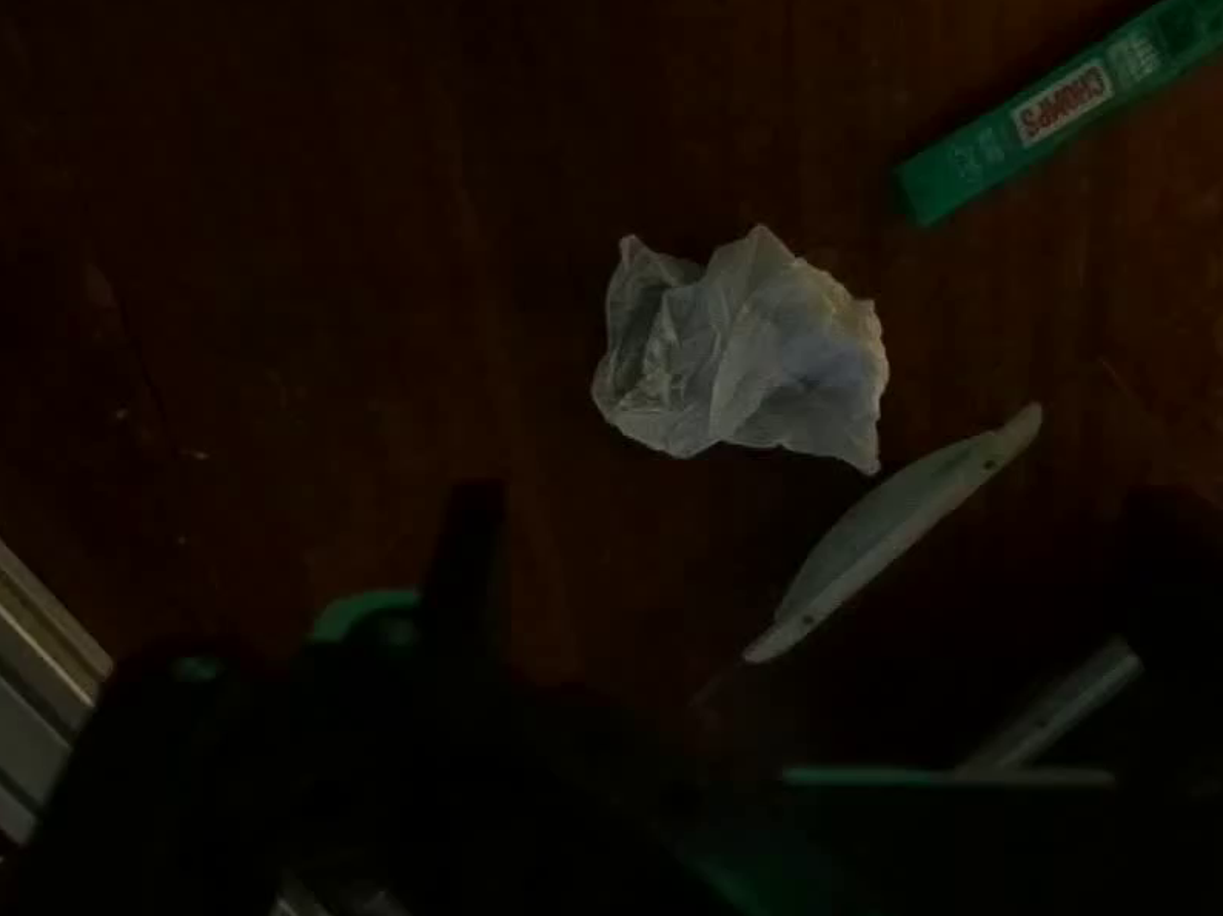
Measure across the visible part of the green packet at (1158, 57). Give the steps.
Real span ≈ 3.5 cm
Edge pixels: (1133, 17), (1174, 81)
Apparent span = √((1174 - 1133)² + (81 - 17)²) = 76 px
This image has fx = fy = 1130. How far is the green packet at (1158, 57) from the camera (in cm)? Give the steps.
Depth = focal length × real span / apparent span = 1130 × 3.5 / 76 = 52.0 cm
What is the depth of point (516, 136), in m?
0.505
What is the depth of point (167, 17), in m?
0.466
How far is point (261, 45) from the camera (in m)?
0.475
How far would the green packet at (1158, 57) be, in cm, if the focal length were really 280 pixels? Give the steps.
Depth = focal length × real span / apparent span = 280 × 3.5 / 76 = 12.9 cm
